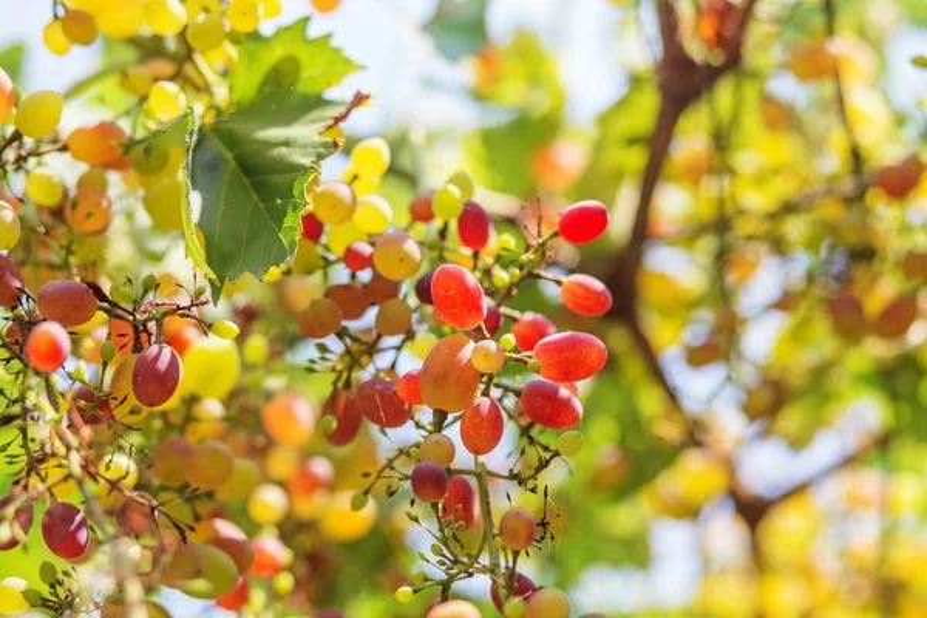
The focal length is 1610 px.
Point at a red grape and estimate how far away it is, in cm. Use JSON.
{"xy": [570, 356], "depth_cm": 44.3}
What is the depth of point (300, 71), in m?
0.551
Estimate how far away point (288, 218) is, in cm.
48.3
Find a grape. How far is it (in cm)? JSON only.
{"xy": [450, 374], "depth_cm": 43.9}
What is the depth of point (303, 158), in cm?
49.9
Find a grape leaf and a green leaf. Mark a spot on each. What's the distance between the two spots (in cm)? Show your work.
Grape leaf: pixel (288, 64), depth: about 54.8 cm
Green leaf: pixel (255, 179), depth: about 51.1 cm
Gap across the image: about 4.3 cm
Depth gap = 54.8 - 51.1 = 3.7 cm
Total distance = sqrt(gap across the image^2 + depth gap^2) = sqrt(4.3^2 + 3.7^2) = 5.7 cm
